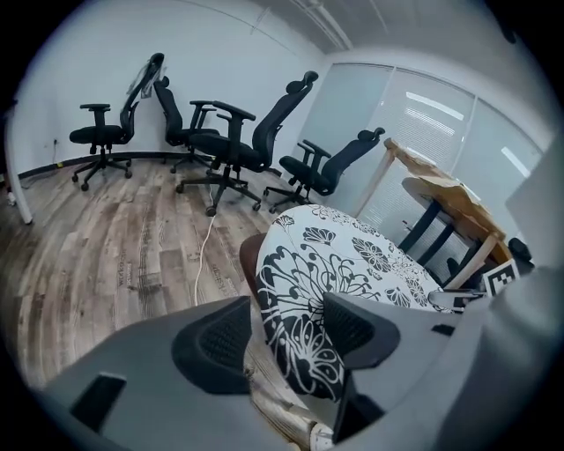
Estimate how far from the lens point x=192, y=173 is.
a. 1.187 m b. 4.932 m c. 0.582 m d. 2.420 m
a
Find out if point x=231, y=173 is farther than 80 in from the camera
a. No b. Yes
a
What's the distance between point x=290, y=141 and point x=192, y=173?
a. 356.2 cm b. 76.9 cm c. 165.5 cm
c
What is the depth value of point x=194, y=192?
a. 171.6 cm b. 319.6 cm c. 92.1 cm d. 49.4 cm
c
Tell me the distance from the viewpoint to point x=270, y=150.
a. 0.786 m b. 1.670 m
a
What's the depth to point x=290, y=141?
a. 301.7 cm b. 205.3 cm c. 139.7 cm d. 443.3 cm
b
